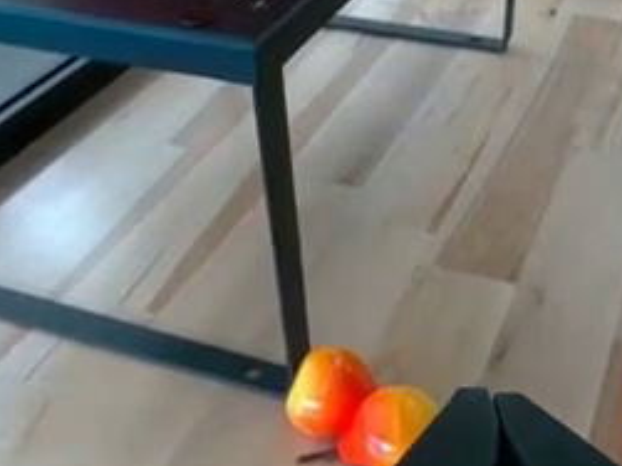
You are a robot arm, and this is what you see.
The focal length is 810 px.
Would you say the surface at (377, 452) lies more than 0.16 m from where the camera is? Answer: yes
